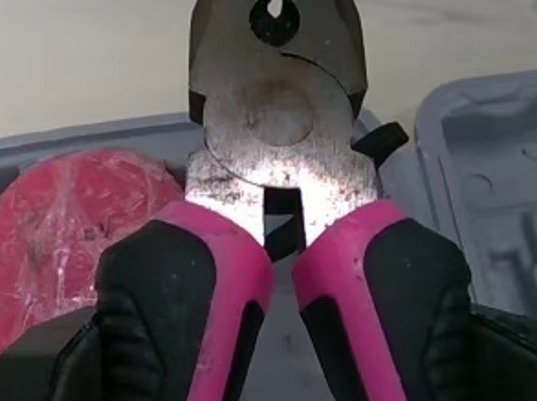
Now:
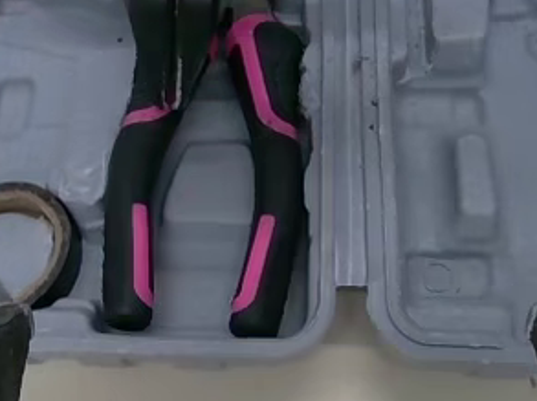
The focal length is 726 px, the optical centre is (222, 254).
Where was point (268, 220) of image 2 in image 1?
out of view
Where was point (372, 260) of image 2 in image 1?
out of view
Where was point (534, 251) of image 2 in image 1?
out of view
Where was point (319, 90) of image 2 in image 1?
out of view
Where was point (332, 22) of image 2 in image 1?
out of view
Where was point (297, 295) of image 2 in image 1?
out of view
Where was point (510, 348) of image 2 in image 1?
out of view
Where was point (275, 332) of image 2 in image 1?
out of view
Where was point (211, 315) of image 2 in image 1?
out of view
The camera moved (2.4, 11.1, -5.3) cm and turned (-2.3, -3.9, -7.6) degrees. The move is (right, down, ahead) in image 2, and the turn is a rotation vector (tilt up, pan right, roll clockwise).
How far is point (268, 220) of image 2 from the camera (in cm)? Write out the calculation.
Same point in image 1: out of view, so can't triangulate
Depth ≈ 18.6 cm
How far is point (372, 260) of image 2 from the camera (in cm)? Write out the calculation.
Same point in image 1: out of view, so can't triangulate
Depth ≈ 17.7 cm
